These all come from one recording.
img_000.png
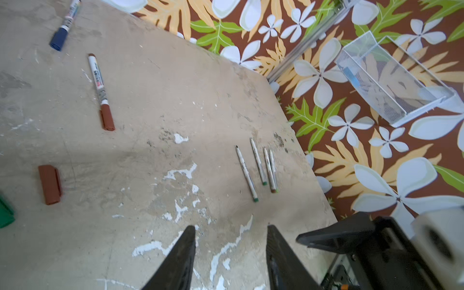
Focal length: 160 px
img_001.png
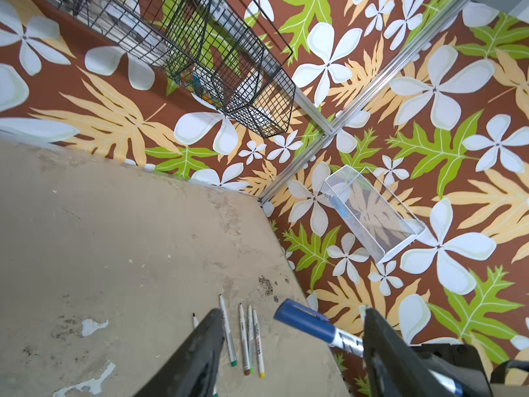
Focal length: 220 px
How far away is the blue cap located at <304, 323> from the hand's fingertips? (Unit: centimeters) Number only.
5.9
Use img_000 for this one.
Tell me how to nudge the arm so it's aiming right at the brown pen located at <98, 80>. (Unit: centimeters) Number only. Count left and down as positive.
[+21.1, -5.5]
